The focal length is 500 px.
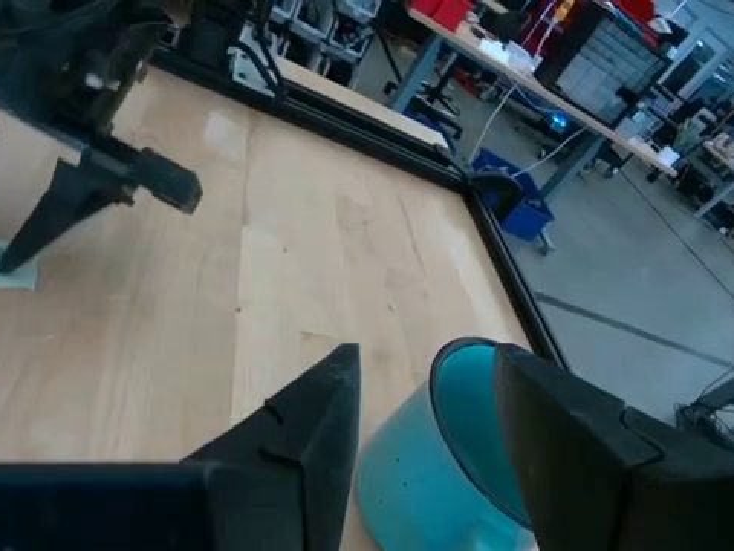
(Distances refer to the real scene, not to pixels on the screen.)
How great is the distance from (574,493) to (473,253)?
51.8cm

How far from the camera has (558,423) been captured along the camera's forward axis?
7.4 cm

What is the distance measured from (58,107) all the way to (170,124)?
0.666ft

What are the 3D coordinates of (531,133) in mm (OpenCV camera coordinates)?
(1330, -1143, 3971)

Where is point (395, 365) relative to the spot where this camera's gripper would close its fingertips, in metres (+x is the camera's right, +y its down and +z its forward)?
(0.009, 0.050, 0.273)

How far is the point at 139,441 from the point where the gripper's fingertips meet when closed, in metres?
0.200

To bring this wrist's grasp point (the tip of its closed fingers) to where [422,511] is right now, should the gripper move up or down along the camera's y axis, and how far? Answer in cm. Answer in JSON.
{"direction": "down", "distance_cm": 9.6}

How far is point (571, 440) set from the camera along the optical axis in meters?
0.070

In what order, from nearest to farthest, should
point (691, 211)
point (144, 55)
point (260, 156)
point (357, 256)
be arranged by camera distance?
point (144, 55) → point (357, 256) → point (260, 156) → point (691, 211)

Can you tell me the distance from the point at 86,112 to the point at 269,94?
31.3 cm

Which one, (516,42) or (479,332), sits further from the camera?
(516,42)

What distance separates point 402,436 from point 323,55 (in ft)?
6.536

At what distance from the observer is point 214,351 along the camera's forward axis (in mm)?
308

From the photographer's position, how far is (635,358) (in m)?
2.481

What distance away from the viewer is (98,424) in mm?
245

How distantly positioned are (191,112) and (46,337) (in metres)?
0.293

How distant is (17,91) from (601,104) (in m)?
2.515

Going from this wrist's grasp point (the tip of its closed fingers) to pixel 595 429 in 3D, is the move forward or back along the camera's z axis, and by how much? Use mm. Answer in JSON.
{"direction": "back", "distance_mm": 43}

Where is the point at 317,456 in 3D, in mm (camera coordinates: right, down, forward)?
(-7, 24, 65)

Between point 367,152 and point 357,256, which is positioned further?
point 367,152

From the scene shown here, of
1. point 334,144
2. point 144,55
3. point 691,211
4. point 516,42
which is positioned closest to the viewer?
point 144,55

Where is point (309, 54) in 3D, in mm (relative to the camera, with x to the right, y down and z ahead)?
(-229, -883, 1980)

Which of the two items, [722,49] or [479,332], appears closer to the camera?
[479,332]

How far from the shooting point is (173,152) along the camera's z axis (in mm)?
428

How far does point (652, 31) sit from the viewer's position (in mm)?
2137

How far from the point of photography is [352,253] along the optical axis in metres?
0.456

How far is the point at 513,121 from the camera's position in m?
3.941
